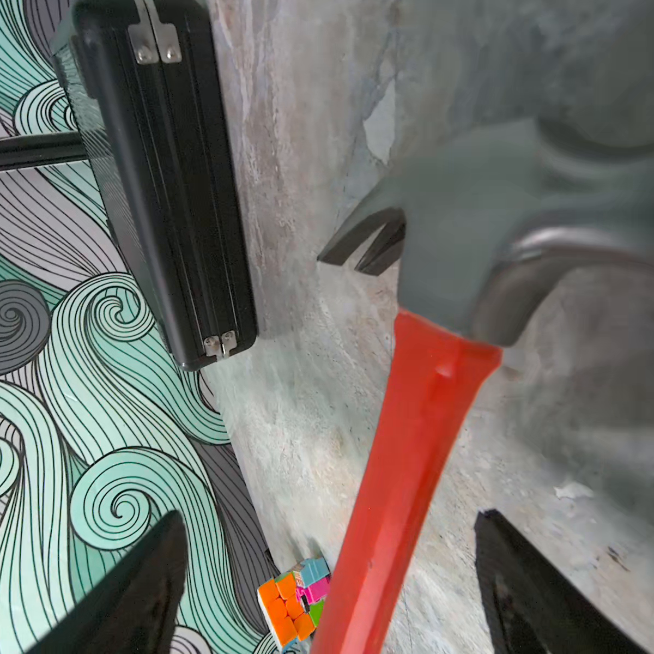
Operator here: in the gripper camera, should I jog up or down to aim at the block at (305,621)? Tell me briefly.
Answer: Looks like down.
Figure out the three-component gripper-frame offset to the black case at (149,110). Tell me briefly.
Answer: Approximately 9.0 cm left, 9.5 cm up and 14.7 cm forward.
Figure out whether the block at (305,621) lies left or right of the hand. Tell me briefly.
Answer: Left for the block at (305,621).
if the hand moves 30 cm straight ahead, does it still fall short of the block at (305,621)
Answer: no
